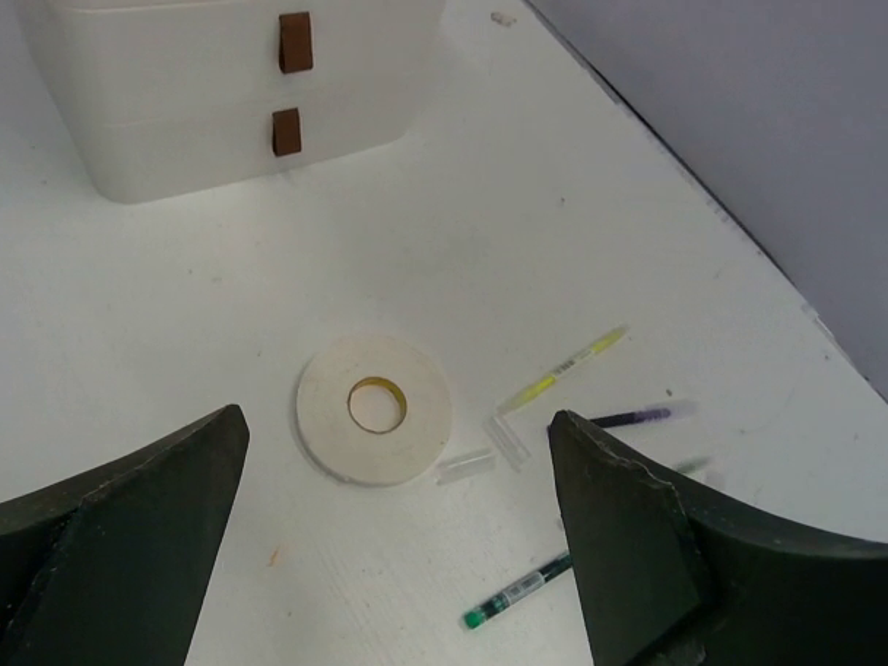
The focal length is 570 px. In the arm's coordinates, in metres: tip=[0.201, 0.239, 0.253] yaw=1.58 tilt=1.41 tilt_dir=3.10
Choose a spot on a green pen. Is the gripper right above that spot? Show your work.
Green pen: pixel (523, 590)
Spot straight below the gripper: (307, 568)
Gap right in the image ~ 0.141 m
Gap up in the image ~ -0.007 m
Image right, in the arm's axes = (cos(yaw), sin(yaw)) = (cos(1.58), sin(1.58)) = (-0.009, 1.000)
Image up, in the arm's axes = (-sin(yaw), cos(yaw)) = (-1.000, -0.009)
Move = gap right * image right + gap up * image up = 0.141 * (-0.009, 1.000) + (-0.007) * (-1.000, -0.009) = (0.006, 0.141) m
New position = tip + move = (0.201, 0.239) + (0.006, 0.141) = (0.207, 0.380) m
Length of the move = sqrt(0.006**2 + 0.141**2) = 0.141 m
Lined up (within 0.02 m)? 0.141 >= 0.02, so no
